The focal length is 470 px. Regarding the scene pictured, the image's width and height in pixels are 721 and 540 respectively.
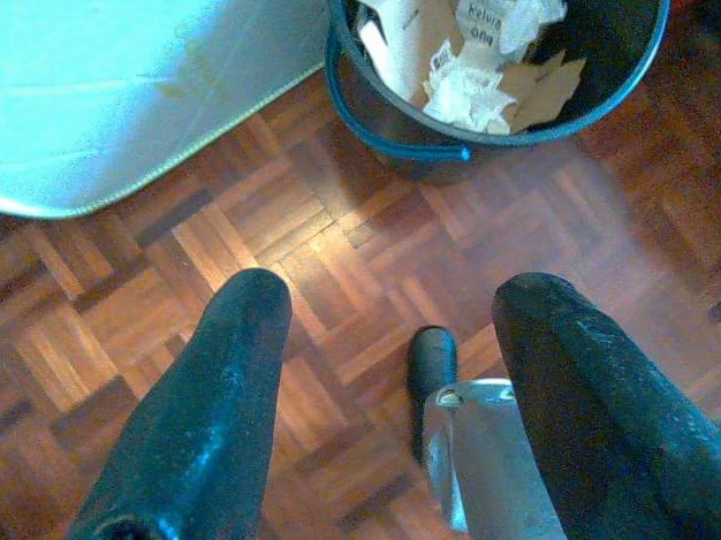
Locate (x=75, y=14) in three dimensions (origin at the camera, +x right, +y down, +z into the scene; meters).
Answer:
(-0.210, -0.188, 0.337)

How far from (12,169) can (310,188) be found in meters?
0.34

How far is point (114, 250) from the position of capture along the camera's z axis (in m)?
0.65

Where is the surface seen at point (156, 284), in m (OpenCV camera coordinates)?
(-0.289, 0.021, 0.650)

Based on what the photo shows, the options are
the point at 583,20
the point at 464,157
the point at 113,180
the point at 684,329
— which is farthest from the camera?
the point at 684,329

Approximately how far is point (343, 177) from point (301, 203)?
2.78 inches

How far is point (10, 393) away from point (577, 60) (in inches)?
32.92

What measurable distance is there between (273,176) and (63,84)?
0.30 m

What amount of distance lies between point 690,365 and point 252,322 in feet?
2.54

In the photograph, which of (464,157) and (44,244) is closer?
(464,157)

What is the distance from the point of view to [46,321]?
648 mm

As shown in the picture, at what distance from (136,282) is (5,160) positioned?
0.26 meters

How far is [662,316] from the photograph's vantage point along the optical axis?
2.184 ft

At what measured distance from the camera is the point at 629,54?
0.42 m

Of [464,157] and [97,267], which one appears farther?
[97,267]

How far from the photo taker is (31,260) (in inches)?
25.61

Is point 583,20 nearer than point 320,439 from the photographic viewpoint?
Yes

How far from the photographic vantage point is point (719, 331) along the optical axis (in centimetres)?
66.8

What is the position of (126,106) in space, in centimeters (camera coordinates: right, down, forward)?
(-23.5, -16.4, 45.9)

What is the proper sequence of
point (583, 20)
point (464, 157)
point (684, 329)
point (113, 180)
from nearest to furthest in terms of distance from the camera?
point (464, 157), point (583, 20), point (113, 180), point (684, 329)

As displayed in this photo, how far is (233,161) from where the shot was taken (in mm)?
655

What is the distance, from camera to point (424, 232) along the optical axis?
0.66 meters

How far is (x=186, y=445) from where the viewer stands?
0.06 meters
